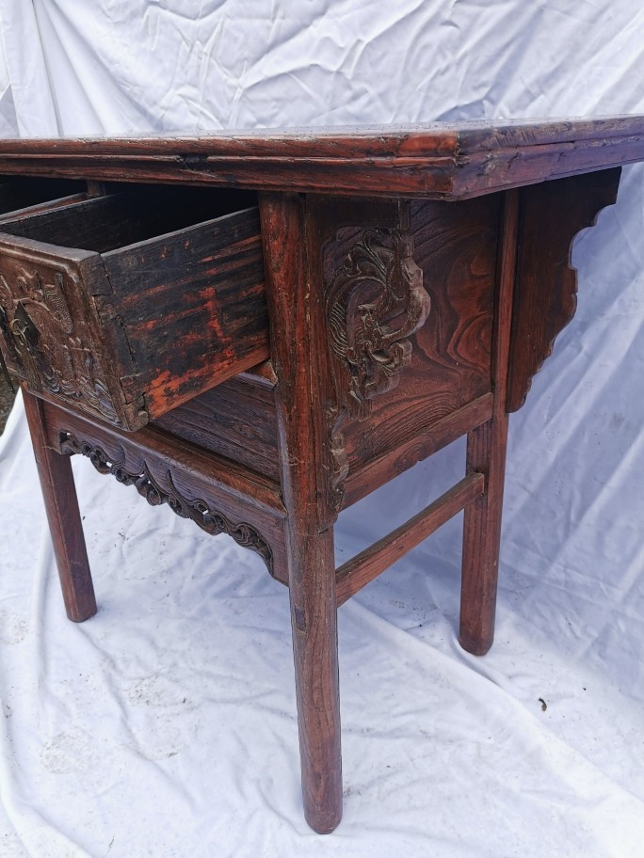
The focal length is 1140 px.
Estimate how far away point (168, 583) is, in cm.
242.0
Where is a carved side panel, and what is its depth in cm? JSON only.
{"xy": [370, 328], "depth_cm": 142.1}
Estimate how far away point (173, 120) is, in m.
2.40
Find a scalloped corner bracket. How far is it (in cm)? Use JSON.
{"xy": [549, 269], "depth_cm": 182.7}
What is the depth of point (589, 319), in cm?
207.9
